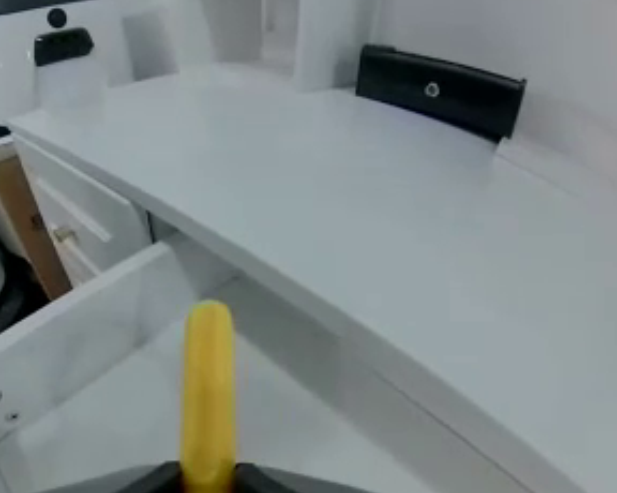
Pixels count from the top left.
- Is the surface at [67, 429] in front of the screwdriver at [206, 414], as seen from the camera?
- No.
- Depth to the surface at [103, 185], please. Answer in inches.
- Somewhere near 9.8 in.
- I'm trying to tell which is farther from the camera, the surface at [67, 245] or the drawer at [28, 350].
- The surface at [67, 245] is deeper.
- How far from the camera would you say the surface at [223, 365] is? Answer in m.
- It's roughly 0.103 m from the lens.
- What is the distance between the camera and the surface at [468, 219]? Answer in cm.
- It's 25.1 cm away.
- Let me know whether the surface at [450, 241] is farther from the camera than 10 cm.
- Yes.
